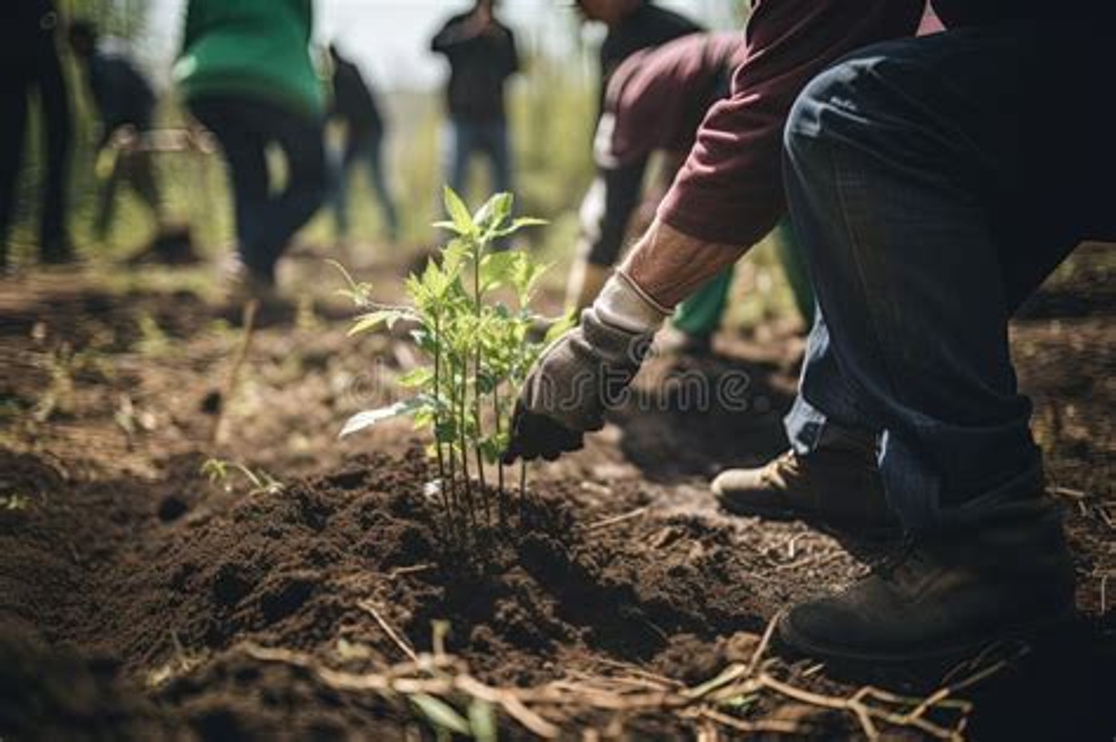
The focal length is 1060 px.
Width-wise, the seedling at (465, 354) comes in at 19.4 centimetres.
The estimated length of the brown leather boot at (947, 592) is 26.5 centimetres.
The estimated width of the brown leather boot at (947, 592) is 11.7 centimetres.
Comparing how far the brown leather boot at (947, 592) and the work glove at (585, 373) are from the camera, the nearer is the brown leather boot.
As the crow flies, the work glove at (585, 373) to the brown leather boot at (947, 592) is 41.3 centimetres.
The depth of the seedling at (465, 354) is 106.2 centimetres.
